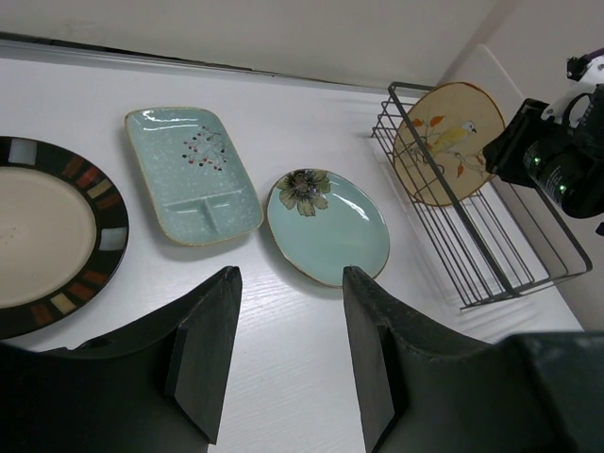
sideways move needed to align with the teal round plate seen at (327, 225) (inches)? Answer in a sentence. The horizontal offset in the image from the tool tip to the teal round plate seen at (327, 225) is 1.6 in right.
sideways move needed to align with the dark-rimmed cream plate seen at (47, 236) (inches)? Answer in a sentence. The horizontal offset in the image from the tool tip to the dark-rimmed cream plate seen at (47, 236) is 10.0 in left.
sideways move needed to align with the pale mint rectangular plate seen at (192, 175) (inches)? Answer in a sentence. The horizontal offset in the image from the tool tip to the pale mint rectangular plate seen at (192, 175) is 5.6 in left.
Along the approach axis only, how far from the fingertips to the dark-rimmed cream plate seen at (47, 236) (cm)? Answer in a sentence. The gripper's remaining advance to be level with the dark-rimmed cream plate seen at (47, 236) is 14.9 cm.
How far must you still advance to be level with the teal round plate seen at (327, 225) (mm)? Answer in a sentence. Along the gripper's pointing direction, the teal round plate seen at (327, 225) lies ahead of the fingertips by 270 mm.
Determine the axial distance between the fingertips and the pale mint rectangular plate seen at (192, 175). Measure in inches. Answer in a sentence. The remaining forward travel before the fingers are even with the pale mint rectangular plate seen at (192, 175) is 11.2 in.
